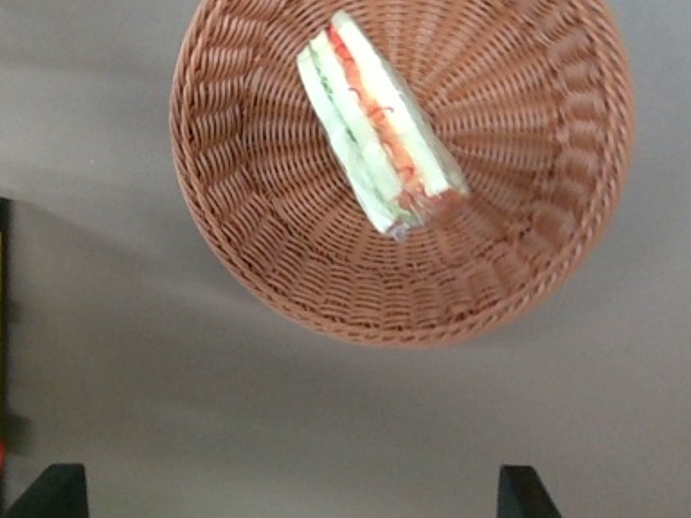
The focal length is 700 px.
How much is the width of the sandwich?
Answer: 5.4cm
What is the true 3D distance from the basket at (533, 80) to the sandwich at (378, 137)?
Answer: 13.2cm
between the basket and the sandwich which is further from camera
Answer: the basket
